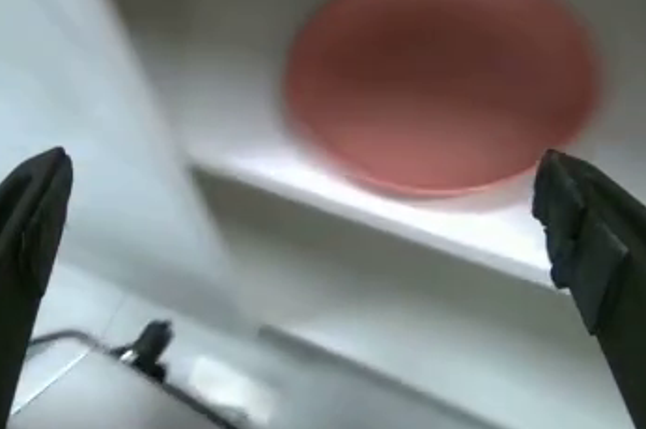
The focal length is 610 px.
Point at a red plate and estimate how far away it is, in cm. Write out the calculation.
Position in the image: (445, 75)
Opposite edges: (282, 82), (600, 82)
Size in pixels = 600 - 282 = 318 px
True size: about 17.6 cm
Depth = focal length * true size / size in pixels = 610 * 17.6 / 318 = 33.8 cm
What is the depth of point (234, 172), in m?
0.341
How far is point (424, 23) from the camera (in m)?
0.373
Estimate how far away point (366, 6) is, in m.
0.386
